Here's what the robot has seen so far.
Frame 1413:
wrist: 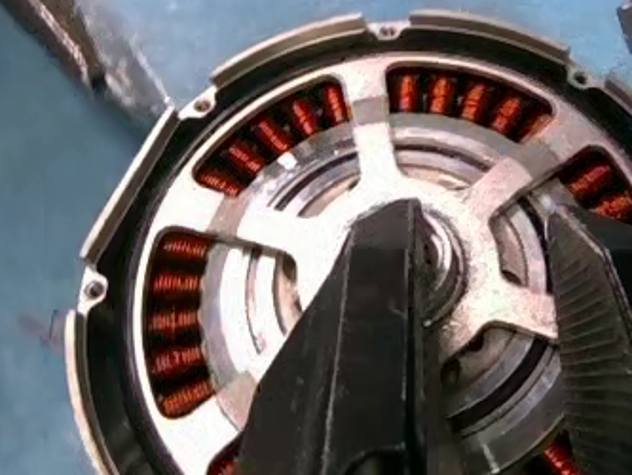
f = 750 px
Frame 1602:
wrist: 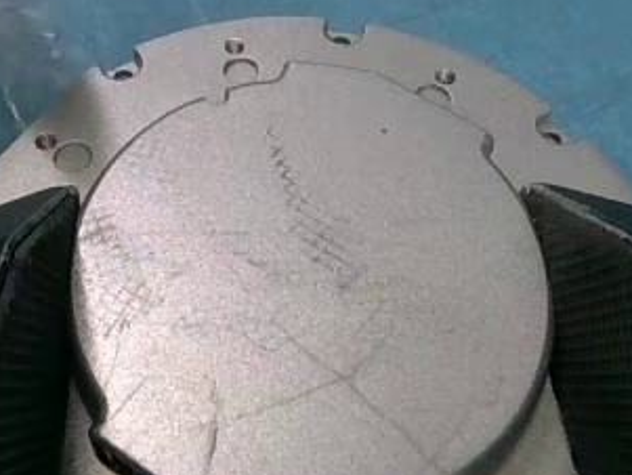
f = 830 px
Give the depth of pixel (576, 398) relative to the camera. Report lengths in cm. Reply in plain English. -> Relative to the camera, pixel (576, 398) sits at a depth of 9.1cm.
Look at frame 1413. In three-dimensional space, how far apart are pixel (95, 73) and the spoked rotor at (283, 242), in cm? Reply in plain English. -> As the crow flies, pixel (95, 73) to the spoked rotor at (283, 242) is 4.3cm.
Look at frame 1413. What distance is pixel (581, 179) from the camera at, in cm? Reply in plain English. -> Pixel (581, 179) lies at roughly 10.2cm from the camera.
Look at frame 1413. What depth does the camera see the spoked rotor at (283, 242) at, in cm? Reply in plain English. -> The spoked rotor at (283, 242) sits 10.2cm from the camera.
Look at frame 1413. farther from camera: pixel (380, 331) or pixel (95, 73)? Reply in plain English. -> From the camera's viewpoint, the farther of pixel (380, 331) and pixel (95, 73) is pixel (95, 73).
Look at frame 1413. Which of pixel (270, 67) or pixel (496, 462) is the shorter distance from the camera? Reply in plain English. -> Comparing pixel (270, 67) with pixel (496, 462), the nearer to the camera is pixel (496, 462).
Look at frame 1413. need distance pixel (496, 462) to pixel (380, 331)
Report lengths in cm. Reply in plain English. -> The direct distance between pixel (496, 462) and pixel (380, 331) works out to 3.3cm.
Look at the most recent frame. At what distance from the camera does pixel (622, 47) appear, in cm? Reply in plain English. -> The estimated depth of pixel (622, 47) from the camera is 17.6cm.
